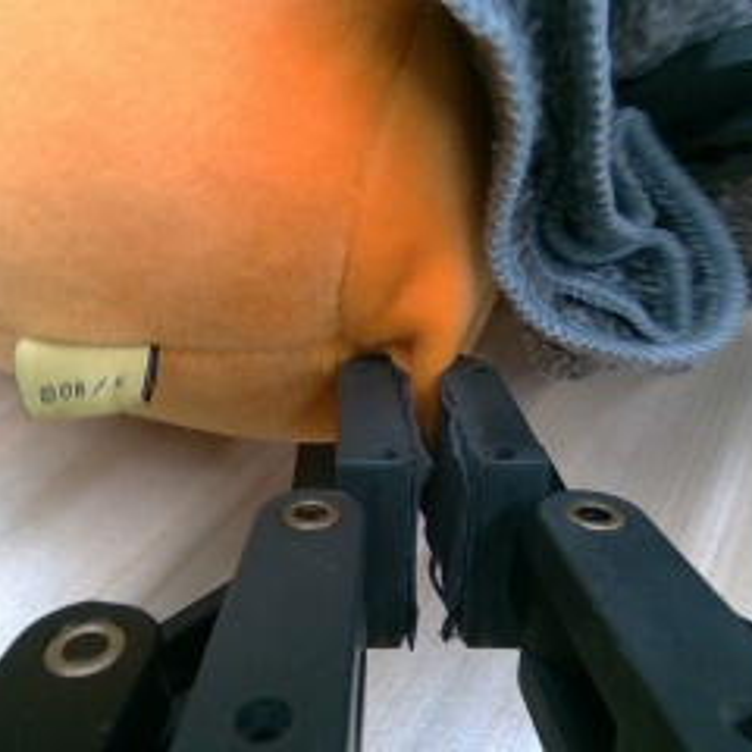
Operator: Hey, the place where the small cream label @ (83, 377) is: how would the grey terry cloth @ (612, 202) have to move to get there, in the camera's left/right, up/down and forward/back? Answer in metres. Count right and up and forward as positive.
Robot: [-0.082, -0.029, -0.011]
Operator: The grey terry cloth @ (612, 202) is the target. Which way does the orange soft round cushion @ (79, 173) have to move in the image to reach it, right or left?
Robot: right
Operator: Picture-wise, is the small cream label up or down from the orange soft round cushion @ (79, 173)?
Robot: down
